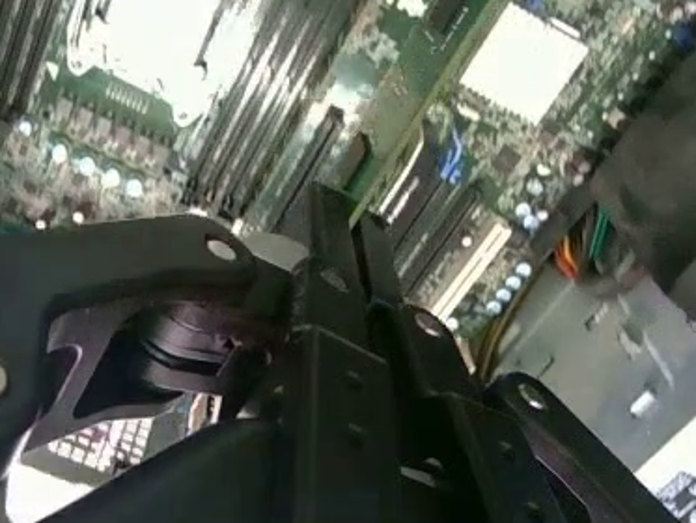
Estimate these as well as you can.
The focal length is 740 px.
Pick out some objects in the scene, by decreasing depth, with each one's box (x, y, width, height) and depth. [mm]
1. black memory slot: [401, 183, 77, 112]; 389 mm
2. black memory slot: [269, 106, 76, 127]; 374 mm

